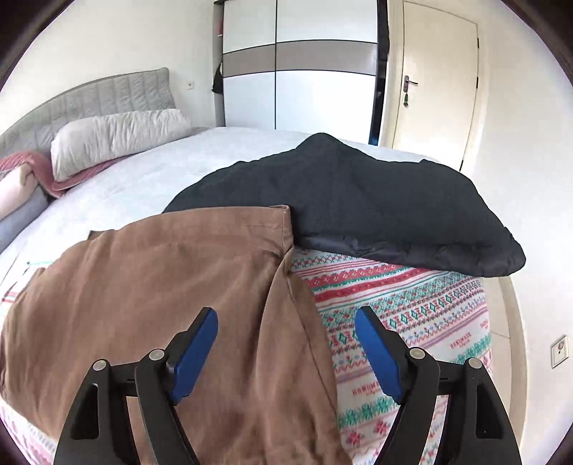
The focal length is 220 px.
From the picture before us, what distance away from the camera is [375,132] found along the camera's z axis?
1.480 meters

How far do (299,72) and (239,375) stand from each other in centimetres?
202.3

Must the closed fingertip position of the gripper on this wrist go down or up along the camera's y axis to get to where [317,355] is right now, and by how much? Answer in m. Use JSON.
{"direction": "down", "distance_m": 0.063}

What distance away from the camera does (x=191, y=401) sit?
0.487 feet

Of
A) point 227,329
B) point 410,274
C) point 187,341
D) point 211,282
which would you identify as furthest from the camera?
point 410,274

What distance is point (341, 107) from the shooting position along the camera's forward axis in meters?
1.467

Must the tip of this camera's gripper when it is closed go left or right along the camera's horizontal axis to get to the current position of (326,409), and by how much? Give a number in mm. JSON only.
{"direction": "right", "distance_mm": 32}

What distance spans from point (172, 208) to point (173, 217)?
0.305 ft

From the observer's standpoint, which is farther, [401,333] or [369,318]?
[401,333]

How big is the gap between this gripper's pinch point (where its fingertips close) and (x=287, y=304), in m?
0.090

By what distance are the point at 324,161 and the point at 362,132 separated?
1.487 meters

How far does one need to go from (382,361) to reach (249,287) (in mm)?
175

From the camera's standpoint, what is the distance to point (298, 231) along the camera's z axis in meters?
0.318

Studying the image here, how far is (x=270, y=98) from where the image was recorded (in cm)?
167.7

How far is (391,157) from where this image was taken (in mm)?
816

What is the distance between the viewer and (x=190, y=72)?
4.817 feet

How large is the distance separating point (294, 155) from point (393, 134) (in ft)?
6.577

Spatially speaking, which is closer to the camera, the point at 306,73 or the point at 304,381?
the point at 304,381

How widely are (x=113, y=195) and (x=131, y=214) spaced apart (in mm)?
238

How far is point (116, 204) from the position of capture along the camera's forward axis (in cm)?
51.8

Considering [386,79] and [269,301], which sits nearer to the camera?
[269,301]

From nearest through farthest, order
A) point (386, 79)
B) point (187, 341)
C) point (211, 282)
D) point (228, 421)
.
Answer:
point (187, 341) → point (228, 421) → point (211, 282) → point (386, 79)

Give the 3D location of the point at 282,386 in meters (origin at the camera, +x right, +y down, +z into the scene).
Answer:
(-0.004, 0.117, 0.162)

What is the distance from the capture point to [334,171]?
1.157 feet

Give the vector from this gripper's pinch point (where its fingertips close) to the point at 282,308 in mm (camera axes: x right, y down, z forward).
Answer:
(-6, 22, 85)

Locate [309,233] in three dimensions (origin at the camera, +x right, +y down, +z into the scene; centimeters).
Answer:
(3.2, -2.3, 31.5)

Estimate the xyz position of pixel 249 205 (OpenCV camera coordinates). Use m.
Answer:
(-0.056, -0.065, 0.318)
